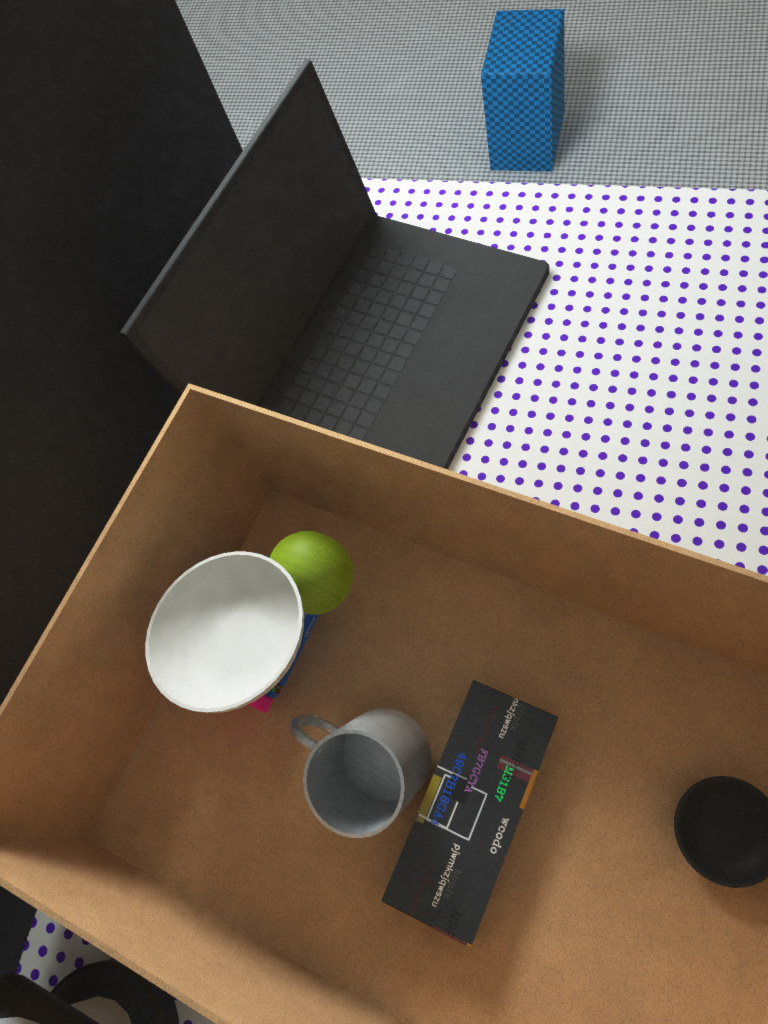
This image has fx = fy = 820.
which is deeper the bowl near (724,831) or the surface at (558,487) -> the surface at (558,487)
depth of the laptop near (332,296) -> roughly 97.2 cm
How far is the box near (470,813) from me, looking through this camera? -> roughly 69.3 cm
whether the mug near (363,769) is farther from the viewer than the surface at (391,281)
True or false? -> false
